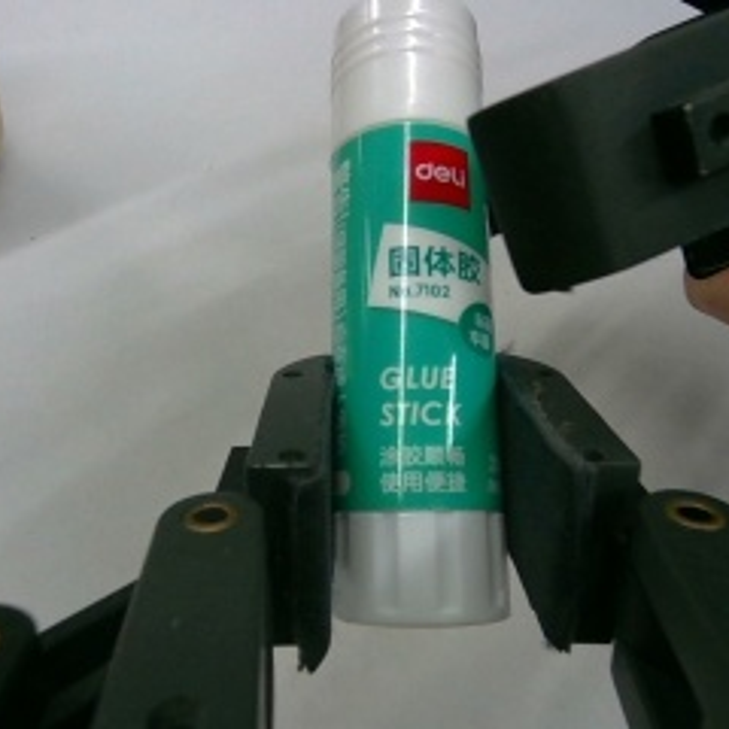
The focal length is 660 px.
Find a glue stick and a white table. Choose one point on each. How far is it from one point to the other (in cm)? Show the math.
Glue stick: pixel (414, 347), depth ≈ 7.9 cm
White table: pixel (22, 411), depth ≈ 17.4 cm
Offset across the image ≈ 9.7 cm
Depth offset = 17.4 − 7.9 = 9.5 cm
Straight-line distance = √(offset across the image² + depth offset²) = √(9.7² + 9.5²) = 13.6 cm
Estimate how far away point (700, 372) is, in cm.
22.6
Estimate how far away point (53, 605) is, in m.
0.147
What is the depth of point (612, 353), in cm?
22.4
